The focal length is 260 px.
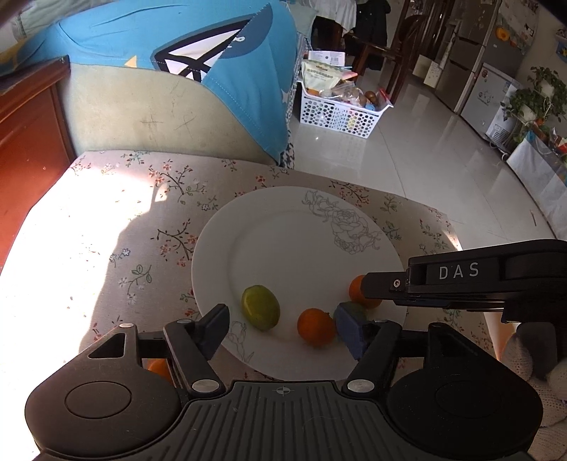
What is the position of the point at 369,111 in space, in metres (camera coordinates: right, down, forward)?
(0.380, -0.597, 1.038)

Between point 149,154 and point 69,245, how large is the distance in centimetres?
15.8

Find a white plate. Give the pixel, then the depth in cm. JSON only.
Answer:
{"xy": [294, 230], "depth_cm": 27.3}

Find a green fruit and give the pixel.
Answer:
(354, 306)

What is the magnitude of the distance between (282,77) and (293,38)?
0.049 m

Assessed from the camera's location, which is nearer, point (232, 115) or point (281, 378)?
point (281, 378)

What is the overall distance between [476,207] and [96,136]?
1.473 m

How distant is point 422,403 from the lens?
0.049 meters

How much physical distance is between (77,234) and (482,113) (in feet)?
9.607

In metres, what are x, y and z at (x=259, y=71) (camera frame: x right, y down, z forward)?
(-0.027, -0.183, 0.236)

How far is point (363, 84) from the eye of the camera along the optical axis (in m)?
1.976

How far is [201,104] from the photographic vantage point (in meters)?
0.266

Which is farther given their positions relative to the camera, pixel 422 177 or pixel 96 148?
pixel 422 177

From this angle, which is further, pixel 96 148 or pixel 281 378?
pixel 96 148

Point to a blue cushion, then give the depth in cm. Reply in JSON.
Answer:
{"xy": [212, 53], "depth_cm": 21.7}

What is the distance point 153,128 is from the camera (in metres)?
0.289

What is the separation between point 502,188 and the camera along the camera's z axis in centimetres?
134.8

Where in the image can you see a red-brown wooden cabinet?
(28, 142)

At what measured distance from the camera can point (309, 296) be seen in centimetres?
23.4

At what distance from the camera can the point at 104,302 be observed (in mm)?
195

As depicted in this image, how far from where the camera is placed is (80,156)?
0.946 feet
